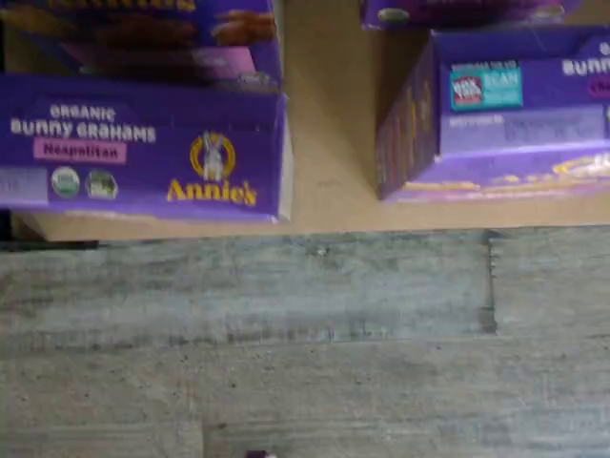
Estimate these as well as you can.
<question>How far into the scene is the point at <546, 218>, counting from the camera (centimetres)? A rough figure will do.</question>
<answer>around 40 cm</answer>
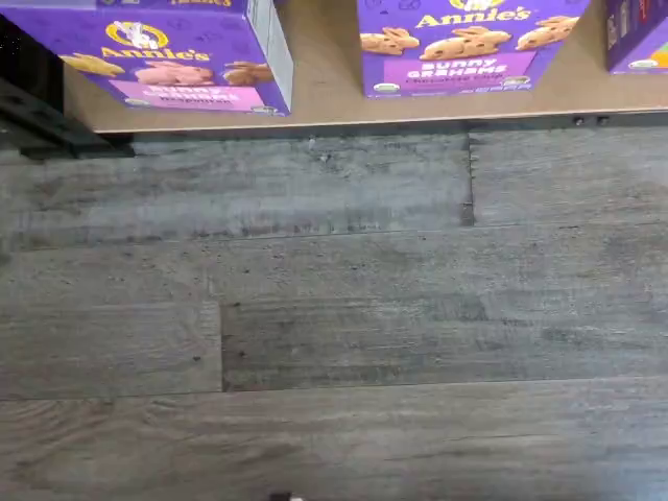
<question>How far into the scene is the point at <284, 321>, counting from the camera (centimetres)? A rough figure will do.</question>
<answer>around 59 cm</answer>
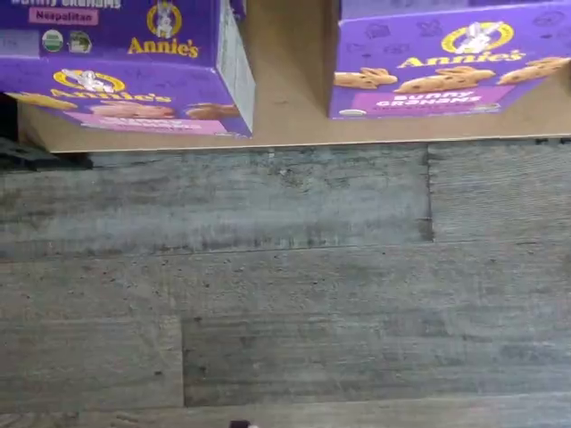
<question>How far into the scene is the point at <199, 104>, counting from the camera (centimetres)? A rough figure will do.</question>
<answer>around 32 cm</answer>
